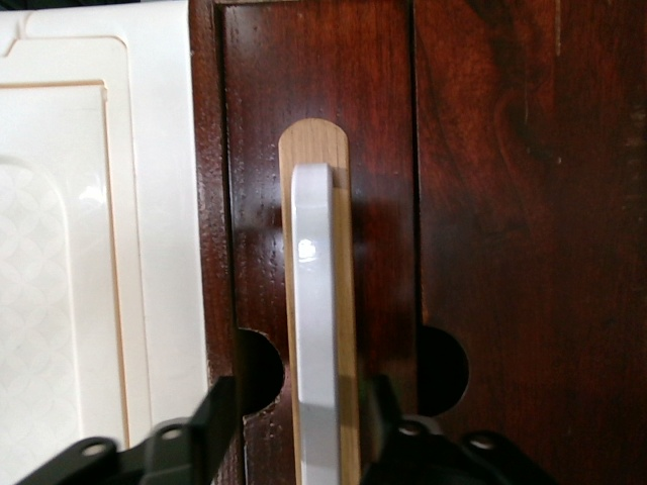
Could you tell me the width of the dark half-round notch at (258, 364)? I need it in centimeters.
The dark half-round notch at (258, 364): about 2.0 cm.
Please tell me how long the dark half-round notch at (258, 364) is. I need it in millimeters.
Approximately 36 mm.
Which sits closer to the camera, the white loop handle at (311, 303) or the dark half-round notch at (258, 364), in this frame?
Closer: the white loop handle
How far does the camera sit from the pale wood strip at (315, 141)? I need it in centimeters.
16.3 cm.
